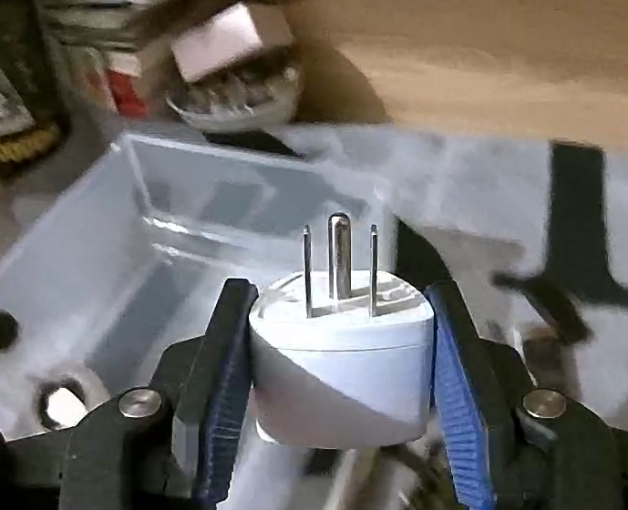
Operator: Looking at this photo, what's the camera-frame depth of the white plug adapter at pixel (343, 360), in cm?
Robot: 10.7 centimetres
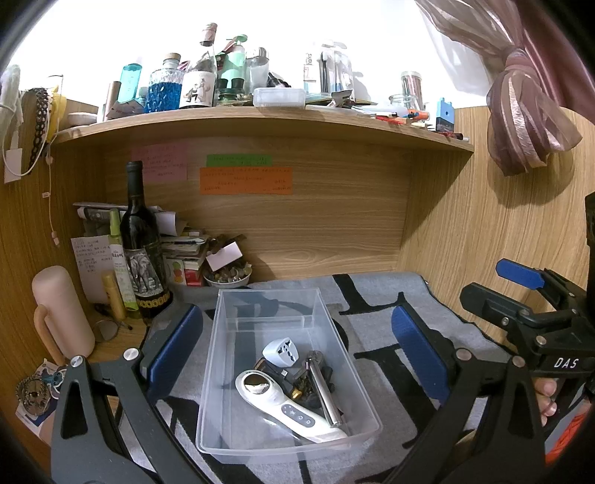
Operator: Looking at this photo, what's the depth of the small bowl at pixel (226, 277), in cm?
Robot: 44.6 centimetres
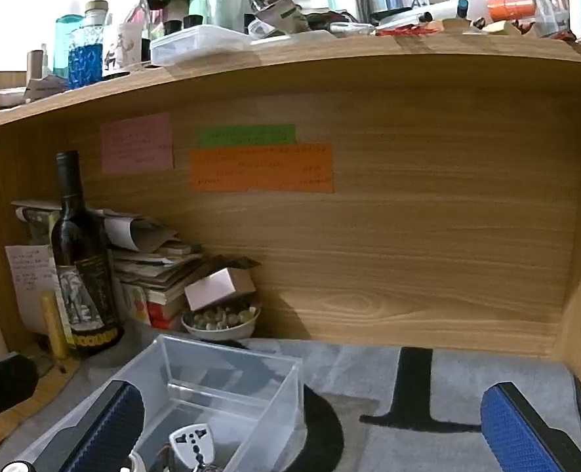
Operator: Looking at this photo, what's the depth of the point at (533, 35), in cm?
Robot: 22.6 centimetres
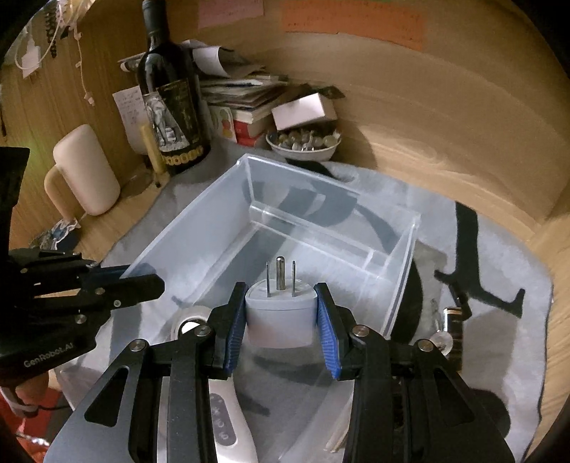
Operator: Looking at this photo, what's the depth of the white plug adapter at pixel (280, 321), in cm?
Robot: 10.3 centimetres
